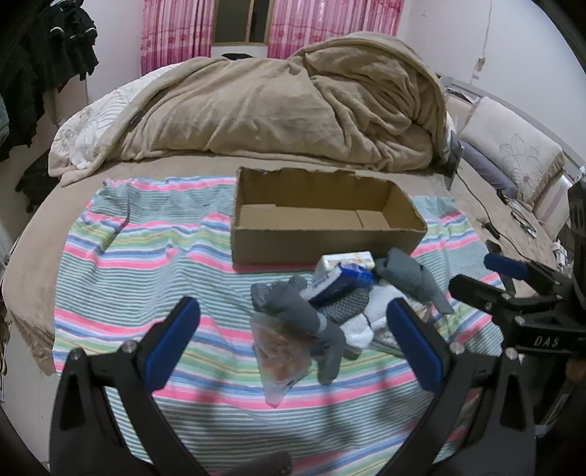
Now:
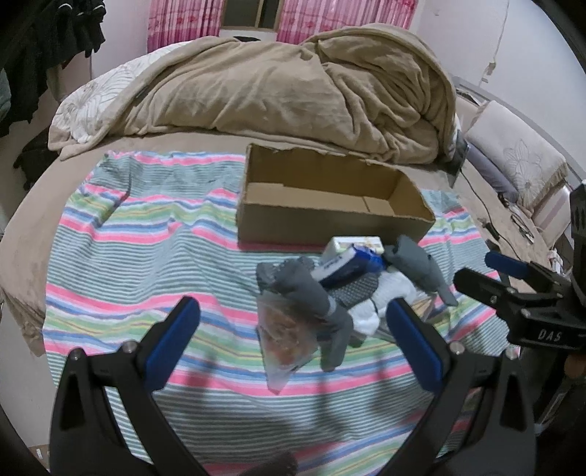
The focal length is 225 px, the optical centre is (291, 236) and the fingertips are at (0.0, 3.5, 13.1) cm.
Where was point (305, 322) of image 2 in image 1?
[297, 340]
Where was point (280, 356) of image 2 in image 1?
[275, 372]
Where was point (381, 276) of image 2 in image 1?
[372, 291]
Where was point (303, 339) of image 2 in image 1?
[297, 356]
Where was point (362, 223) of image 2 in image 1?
[351, 239]
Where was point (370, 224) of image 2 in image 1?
[360, 240]
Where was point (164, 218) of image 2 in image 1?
[163, 244]
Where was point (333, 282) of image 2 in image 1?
[323, 300]
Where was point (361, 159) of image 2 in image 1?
[351, 174]
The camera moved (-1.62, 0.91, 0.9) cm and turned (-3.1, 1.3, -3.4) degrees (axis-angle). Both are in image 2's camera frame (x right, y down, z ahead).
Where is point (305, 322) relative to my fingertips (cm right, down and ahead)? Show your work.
In image 1: (297, 340)
Lens distortion: small
Without the rotation = (297, 340) rotated by (3.1, -1.3, 3.4) degrees = (286, 326)
Parallax in x = 286 - 305 = -19 px
Pixels from centre = 286 - 291 = -5 px
Depth = (focal length * move right - pixels from centre * move ahead) / parallax = (225 * (-1.62) - (-5) * 0.9) / (-19) = (-364.5 - (-4.5)) / (-19) = -360 / (-19) = 18.9 cm
Right of the camera ≈ 1.3 cm
Down from the camera ≈ 7.6 cm
Offset = (right, down, depth) - fingertips = (1.3, 7.6, 18.9) - (0.0, 3.5, 13.1) = (1.3, 4.1, 5.8) cm
If I closed now, would that point be between the fingertips? no
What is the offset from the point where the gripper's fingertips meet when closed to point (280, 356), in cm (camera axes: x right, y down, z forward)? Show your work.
In image 1: (275, 372)
Lens distortion: too large to triangulate
Depth ≈ 18.2 cm
Right of the camera ≈ -1.0 cm
Down from the camera ≈ 10.7 cm
Offset = (right, down, depth) - fingertips = (-1.0, 10.7, 18.2) - (0.0, 3.5, 13.1) = (-1.0, 7.2, 5.1) cm
If I closed now, would that point be between the fingertips? no
